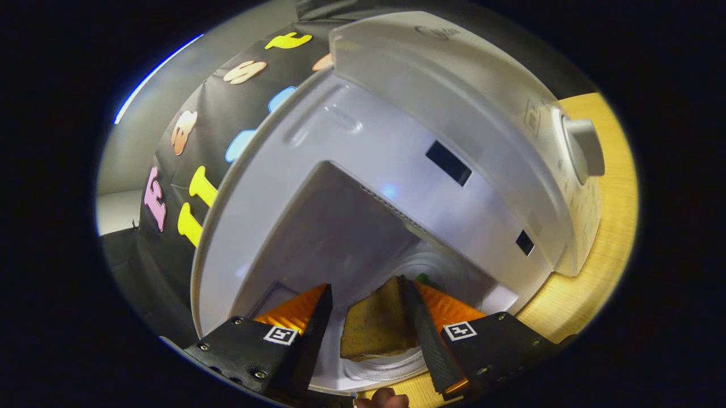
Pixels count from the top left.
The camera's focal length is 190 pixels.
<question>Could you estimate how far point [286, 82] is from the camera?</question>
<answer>0.463 metres</answer>
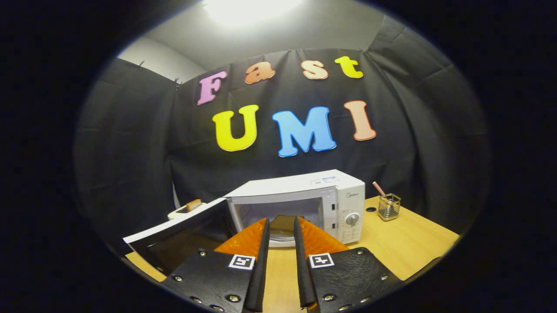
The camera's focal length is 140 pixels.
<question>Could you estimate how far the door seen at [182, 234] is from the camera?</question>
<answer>0.178 metres</answer>
